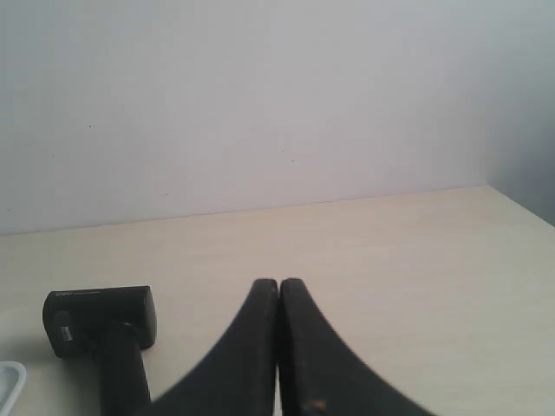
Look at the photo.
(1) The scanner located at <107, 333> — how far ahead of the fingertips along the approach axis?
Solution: 18.7cm along the approach axis.
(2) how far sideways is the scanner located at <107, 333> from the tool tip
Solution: It's 13.6cm to the left.
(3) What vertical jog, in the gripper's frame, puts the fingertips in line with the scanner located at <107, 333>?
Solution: A correction of 15.6cm down.
